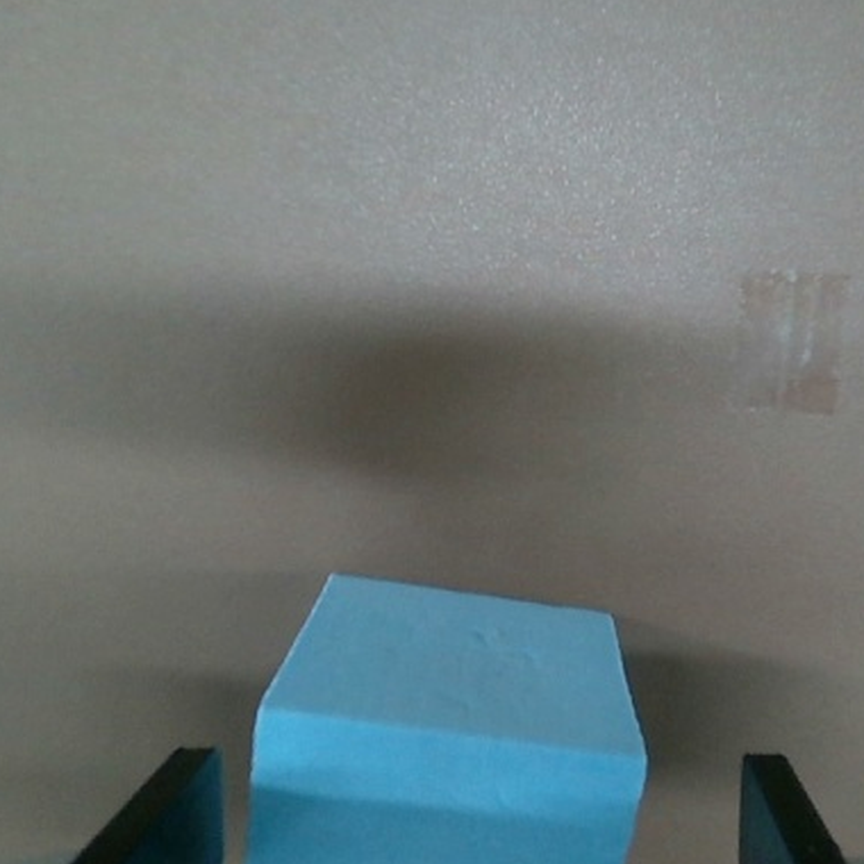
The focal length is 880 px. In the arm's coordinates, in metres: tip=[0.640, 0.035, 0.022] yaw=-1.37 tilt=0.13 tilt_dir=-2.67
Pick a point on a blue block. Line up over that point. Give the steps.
Blue block: pixel (451, 771)
Where the gripper would land: (483, 770)
Error right in the picture ≈ -0.004 m
Error up in the picture ≈ 0.016 m
Picture right, in the arm's axes = (cos(yaw), sin(yaw)) = (cos(-1.37), sin(-1.37)) = (0.199, -0.980)
Picture up, in the arm's axes = (-sin(yaw), cos(yaw)) = (0.980, 0.199)
Move = error right · picture right + error up · picture up = -0.004 · (0.199, -0.980) + 0.016 · (0.980, 0.199) = (0.015, 0.007) m
New position = tip + move = (0.640, 0.035) + (0.015, 0.007) = (0.655, 0.042) m
Length of the move = √(0.015² + 0.007²) = 0.017 m
Lined up already (within 0.02 m)? 0.017 < 0.02, so yes
